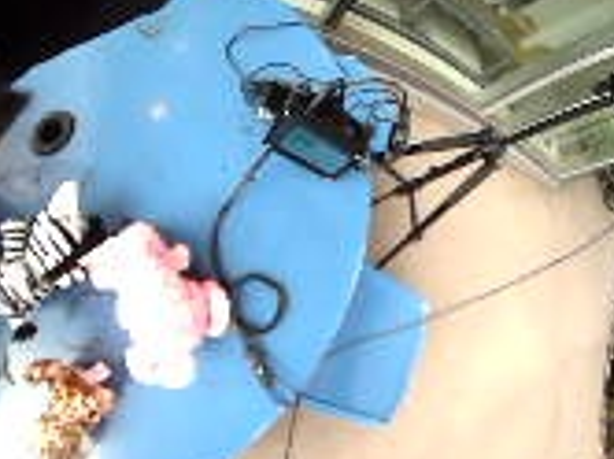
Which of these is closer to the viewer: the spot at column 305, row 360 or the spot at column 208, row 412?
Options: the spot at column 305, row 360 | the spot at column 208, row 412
the spot at column 208, row 412
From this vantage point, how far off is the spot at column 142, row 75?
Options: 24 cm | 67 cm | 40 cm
40 cm
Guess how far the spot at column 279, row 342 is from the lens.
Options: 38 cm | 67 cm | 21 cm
38 cm
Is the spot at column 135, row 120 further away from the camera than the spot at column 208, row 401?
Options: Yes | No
Yes
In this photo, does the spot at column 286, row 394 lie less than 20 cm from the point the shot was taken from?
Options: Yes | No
No
